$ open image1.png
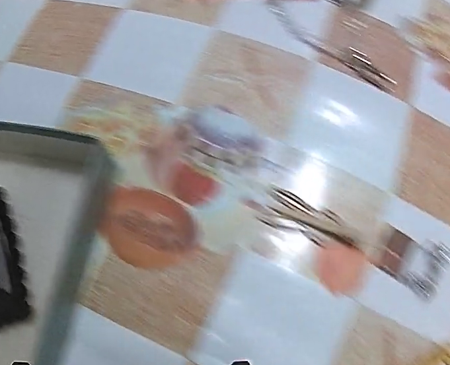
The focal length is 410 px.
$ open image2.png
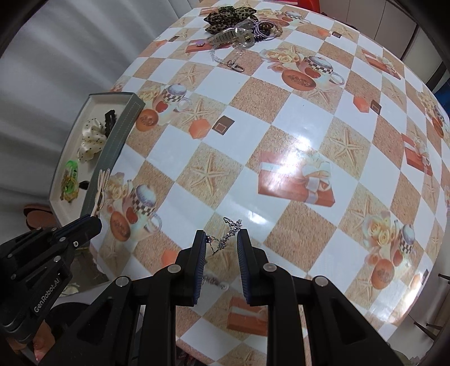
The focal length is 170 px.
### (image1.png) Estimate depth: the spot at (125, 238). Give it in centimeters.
Approx. 21.0 centimetres.

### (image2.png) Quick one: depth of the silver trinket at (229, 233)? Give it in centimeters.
Approx. 19.4 centimetres.

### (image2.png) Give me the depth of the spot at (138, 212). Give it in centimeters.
Approx. 22.7 centimetres.

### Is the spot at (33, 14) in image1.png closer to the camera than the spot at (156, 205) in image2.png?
No.

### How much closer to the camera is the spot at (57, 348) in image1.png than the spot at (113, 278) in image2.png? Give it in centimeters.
4.7 centimetres.

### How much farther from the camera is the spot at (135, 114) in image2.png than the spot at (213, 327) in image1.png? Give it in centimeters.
5.8 centimetres.

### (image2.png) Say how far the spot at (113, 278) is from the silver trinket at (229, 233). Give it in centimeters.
Approx. 21.6 centimetres.

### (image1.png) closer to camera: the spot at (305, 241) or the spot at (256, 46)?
The spot at (305, 241).

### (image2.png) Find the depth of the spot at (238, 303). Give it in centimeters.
Approx. 17.7 centimetres.

